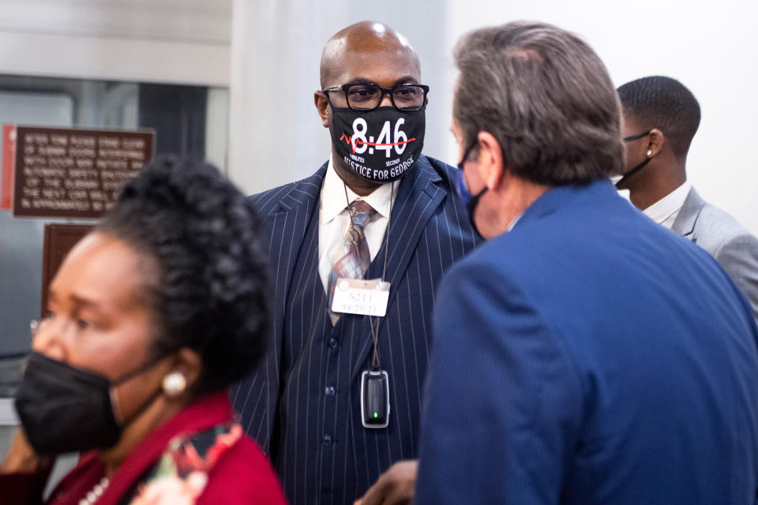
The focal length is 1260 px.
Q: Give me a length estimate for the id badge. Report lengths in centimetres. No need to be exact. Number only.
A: 7
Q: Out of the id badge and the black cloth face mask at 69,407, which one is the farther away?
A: id badge
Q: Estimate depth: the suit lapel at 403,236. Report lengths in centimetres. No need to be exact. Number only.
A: 171
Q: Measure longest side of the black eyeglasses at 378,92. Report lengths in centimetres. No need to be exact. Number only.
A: 14
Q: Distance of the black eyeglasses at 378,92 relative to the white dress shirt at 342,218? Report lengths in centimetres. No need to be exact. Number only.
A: 18
